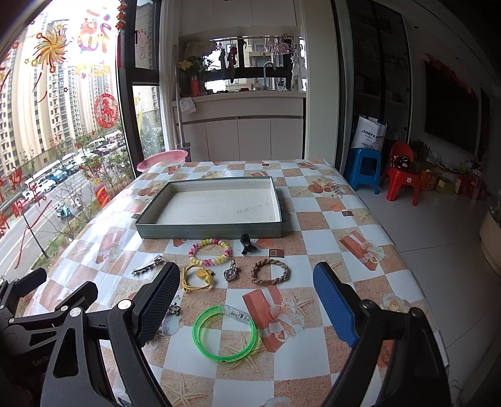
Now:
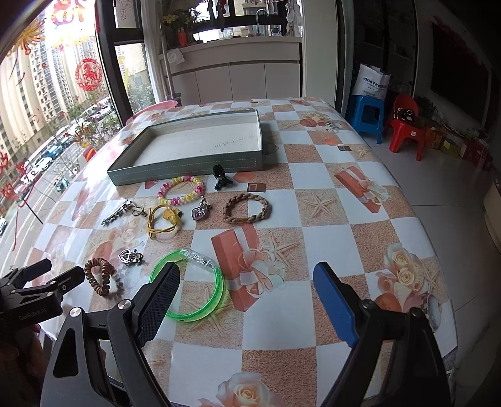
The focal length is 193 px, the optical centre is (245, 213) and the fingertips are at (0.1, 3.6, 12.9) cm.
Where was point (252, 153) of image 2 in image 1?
[273, 224]
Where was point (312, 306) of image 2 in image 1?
[325, 345]
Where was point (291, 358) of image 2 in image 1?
[312, 384]
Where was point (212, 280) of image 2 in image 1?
[246, 330]
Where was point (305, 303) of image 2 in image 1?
[320, 344]
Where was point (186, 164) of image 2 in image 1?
[214, 229]
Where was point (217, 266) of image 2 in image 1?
[251, 319]
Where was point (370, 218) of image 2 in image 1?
[369, 275]
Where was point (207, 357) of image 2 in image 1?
[245, 389]
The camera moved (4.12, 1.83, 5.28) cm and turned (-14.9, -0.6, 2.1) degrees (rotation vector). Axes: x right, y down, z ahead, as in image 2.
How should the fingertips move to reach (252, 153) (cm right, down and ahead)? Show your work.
Match in image 1: (273, 224)
Lens distortion: small
With the camera's turn undone = (273, 224) rotated by (14.9, 0.6, -2.1) degrees = (275, 172)
Parallax in x = 275 - 252 = 23 px
Pixels from centre = 275 - 245 = 30 px
Depth = (focal length × move right - pixels from centre × move ahead) / parallax = (193 × 4.12 - 30 × 5.28) / 23 = (795.16 - 158.4) / 23 = 636.76 / 23 = 27.7 cm
Right of the camera ≈ 1.1 cm
Down from the camera ≈ -9.0 cm
Offset = (right, down, depth) - fingertips = (1.1, -9.0, 27.7) - (0.1, 3.6, 12.9) = (1.0, -12.6, 14.8) cm
If I closed now, would that point be between the fingertips? no
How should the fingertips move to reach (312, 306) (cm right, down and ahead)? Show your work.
Match in image 1: (325, 345)
Lens distortion: too large to triangulate
Depth by eye ≈ 15.6 cm
Right of the camera ≈ 6.1 cm
Down from the camera ≈ 8.5 cm
Offset = (right, down, depth) - fingertips = (6.1, 8.5, 15.6) - (0.1, 3.6, 12.9) = (6.0, 4.9, 2.7) cm
If I closed now, would that point be between the fingertips? no
